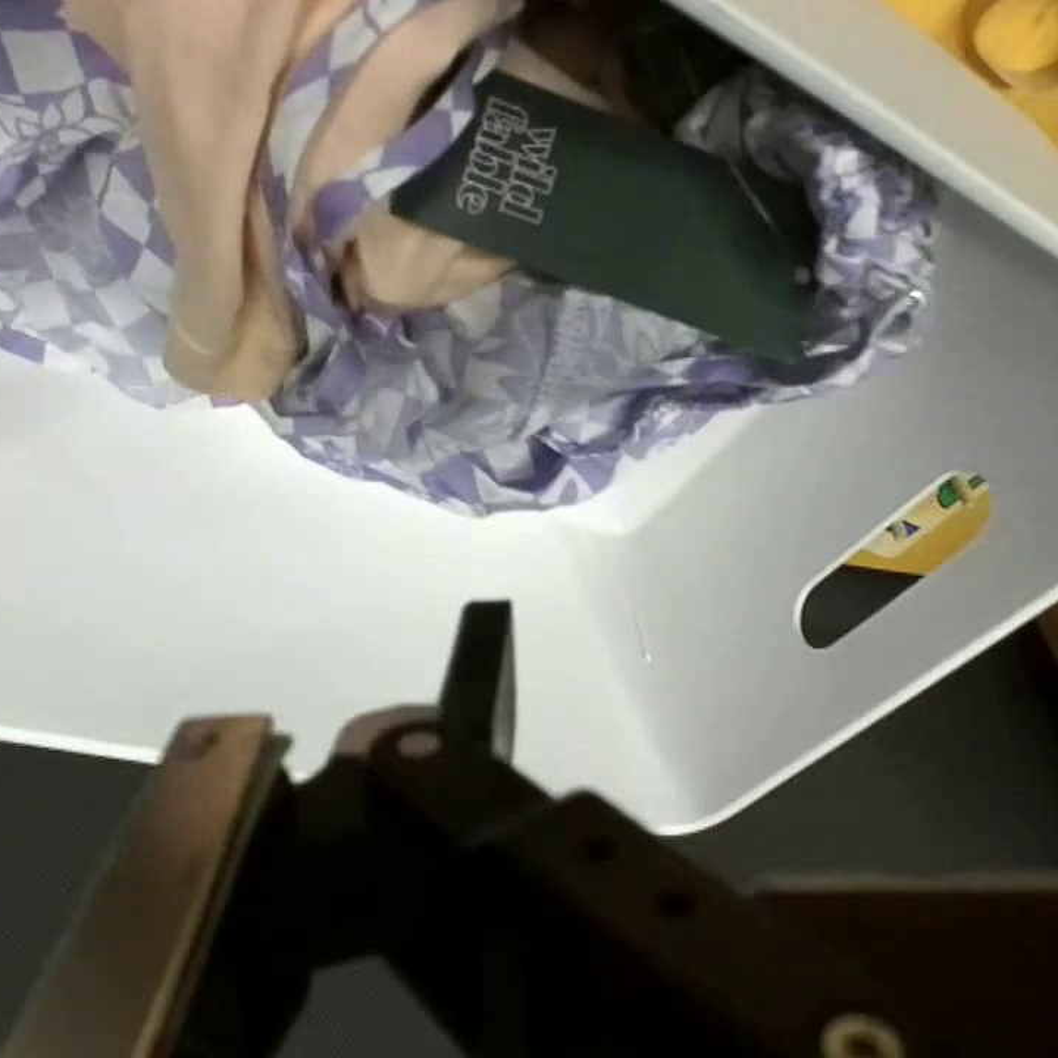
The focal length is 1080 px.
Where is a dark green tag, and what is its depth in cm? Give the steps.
Location: (648, 222)
Endpoints: (591, 289), (651, 132)
Apparent size = sqrt((651 - 591)**2 + (289 - 132)**2) = 168 px
Physical size ~ 4.1 cm
Distance = focal length * physical size / apparent size = 1080 * 4.1 / 168 = 26.4 cm
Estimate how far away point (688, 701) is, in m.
0.454
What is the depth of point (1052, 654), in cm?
66.9
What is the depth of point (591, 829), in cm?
9.4
